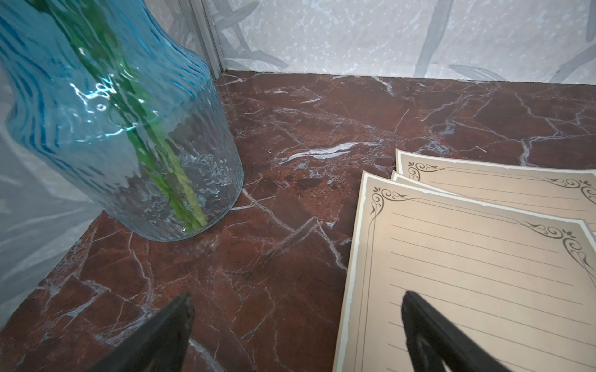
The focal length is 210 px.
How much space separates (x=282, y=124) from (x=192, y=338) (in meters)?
0.235

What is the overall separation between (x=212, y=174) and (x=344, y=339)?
0.150 meters

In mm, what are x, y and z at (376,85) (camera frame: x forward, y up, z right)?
(334, 150, 128)

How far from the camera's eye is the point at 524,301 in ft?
0.477

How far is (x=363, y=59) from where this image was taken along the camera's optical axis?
0.374m

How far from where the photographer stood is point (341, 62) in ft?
1.262

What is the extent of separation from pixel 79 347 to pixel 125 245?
0.234ft

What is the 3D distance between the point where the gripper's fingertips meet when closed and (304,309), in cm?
6.7

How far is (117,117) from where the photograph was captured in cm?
11.4

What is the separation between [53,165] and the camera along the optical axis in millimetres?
121

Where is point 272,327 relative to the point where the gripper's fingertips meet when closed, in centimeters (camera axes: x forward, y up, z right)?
(5.2, -4.4, -1.7)

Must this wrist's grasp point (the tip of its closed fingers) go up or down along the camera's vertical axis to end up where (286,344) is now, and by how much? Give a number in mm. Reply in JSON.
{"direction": "down", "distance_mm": 51}

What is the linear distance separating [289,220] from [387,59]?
0.337m

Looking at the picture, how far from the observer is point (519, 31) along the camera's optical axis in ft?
1.005

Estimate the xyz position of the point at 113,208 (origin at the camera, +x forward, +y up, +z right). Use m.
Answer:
(0.151, -0.016, -0.132)

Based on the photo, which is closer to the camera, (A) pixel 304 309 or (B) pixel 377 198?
(A) pixel 304 309

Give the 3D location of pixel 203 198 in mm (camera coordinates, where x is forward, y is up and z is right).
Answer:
(176, -11, -79)

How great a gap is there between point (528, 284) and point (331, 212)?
15.0 centimetres

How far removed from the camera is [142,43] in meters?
0.120

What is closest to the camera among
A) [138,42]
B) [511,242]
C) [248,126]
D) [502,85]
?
[138,42]

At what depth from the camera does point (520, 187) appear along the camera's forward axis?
0.202 m

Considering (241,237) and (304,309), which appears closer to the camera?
(304,309)

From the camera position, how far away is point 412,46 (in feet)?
1.135

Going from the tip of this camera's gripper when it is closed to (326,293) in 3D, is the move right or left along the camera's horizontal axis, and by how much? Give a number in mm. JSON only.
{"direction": "right", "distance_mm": 23}

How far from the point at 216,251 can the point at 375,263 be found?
0.442 ft

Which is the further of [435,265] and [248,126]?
[248,126]

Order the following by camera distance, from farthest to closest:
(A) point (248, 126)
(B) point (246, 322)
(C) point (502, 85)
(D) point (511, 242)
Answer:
(C) point (502, 85) > (A) point (248, 126) > (D) point (511, 242) > (B) point (246, 322)
